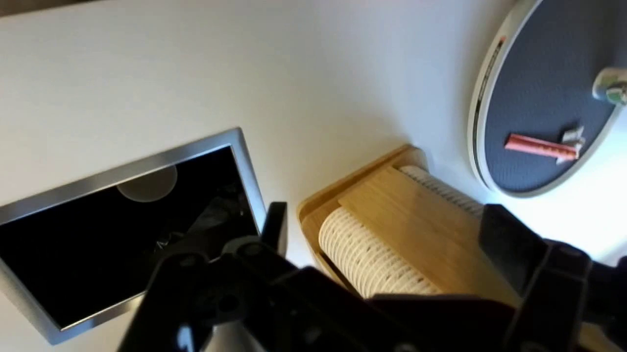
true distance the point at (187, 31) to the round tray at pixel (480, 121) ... 44.9 centimetres
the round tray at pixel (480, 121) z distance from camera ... 57.2 centimetres
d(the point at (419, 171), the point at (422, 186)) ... 5.0 centimetres
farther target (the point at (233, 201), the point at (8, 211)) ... The point at (233, 201)
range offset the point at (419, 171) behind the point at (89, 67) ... 18.9 centimetres
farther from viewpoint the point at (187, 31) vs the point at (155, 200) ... The point at (155, 200)
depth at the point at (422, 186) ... 47.3 centimetres
